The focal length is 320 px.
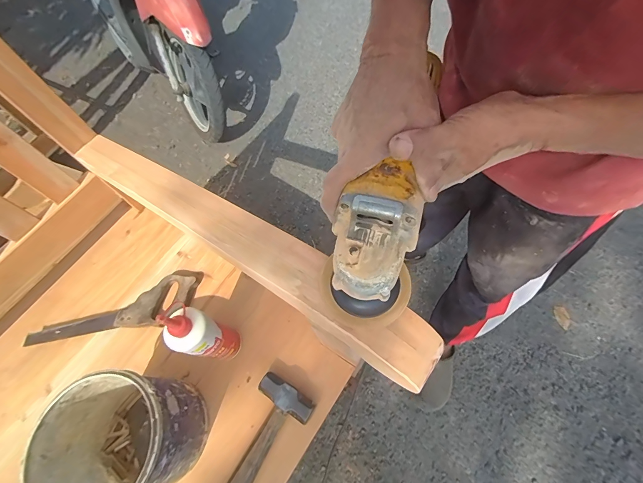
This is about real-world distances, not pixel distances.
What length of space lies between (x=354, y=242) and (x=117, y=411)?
0.611 meters

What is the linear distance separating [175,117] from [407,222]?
1.944m

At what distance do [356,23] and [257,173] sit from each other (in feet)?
4.581

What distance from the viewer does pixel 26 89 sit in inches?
21.86

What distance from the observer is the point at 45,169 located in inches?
25.30

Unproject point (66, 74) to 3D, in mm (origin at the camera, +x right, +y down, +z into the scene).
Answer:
(-1727, -1132, 2147)

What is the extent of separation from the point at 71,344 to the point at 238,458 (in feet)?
1.411

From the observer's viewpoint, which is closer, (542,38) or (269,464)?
(542,38)

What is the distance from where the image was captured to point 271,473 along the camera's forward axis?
548mm

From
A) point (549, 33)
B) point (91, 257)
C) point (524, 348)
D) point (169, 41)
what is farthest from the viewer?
point (169, 41)

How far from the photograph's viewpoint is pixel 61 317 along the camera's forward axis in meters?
0.705

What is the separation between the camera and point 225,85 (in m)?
1.906

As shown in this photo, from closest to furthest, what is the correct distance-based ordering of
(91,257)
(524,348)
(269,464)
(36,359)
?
1. (269,464)
2. (36,359)
3. (91,257)
4. (524,348)

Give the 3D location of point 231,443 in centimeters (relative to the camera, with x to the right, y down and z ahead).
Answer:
(-16.3, 36.7, 57.7)

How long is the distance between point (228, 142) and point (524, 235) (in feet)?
4.879

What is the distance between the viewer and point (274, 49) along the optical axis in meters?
2.064

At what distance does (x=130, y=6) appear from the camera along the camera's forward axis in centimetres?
143.0

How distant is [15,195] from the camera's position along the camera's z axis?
1.452m

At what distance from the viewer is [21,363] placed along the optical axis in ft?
2.180

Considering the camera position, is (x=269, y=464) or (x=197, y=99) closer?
(x=269, y=464)

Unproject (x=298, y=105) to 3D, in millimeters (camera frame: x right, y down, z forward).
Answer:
(-129, -758, 1767)

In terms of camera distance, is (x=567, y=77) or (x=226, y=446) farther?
(x=226, y=446)

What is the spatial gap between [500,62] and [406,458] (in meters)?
1.032
